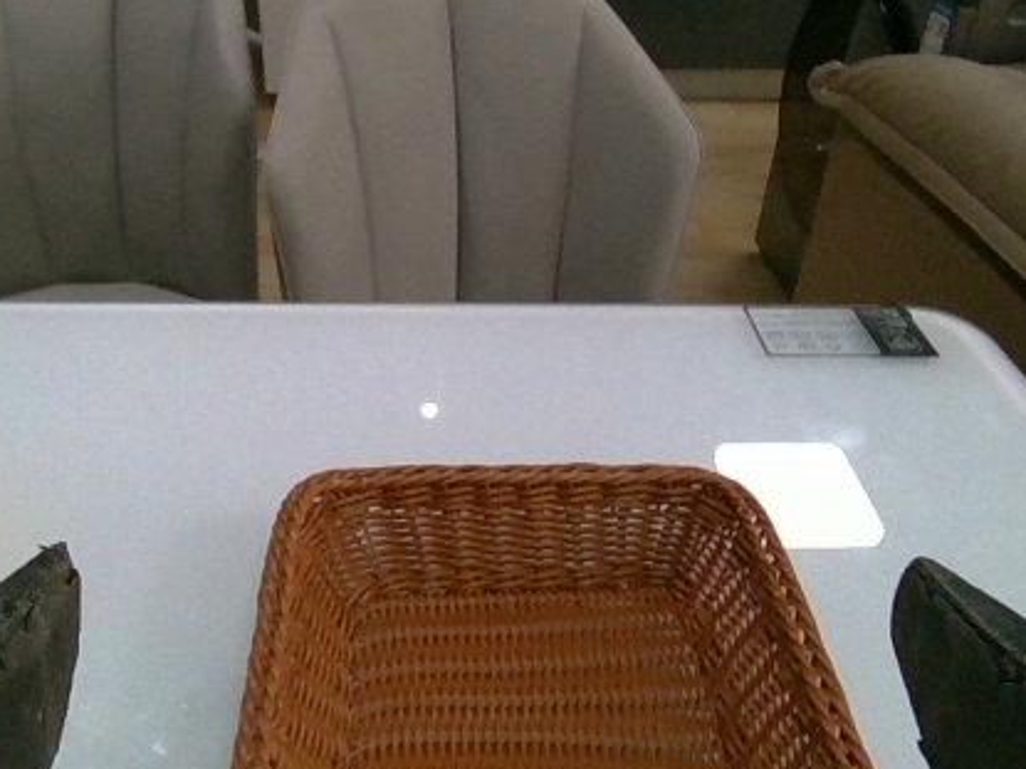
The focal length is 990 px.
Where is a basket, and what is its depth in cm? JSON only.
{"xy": [545, 710], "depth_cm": 47.4}
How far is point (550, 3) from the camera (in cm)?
101.6
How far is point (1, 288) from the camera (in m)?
1.365
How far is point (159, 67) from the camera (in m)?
1.200
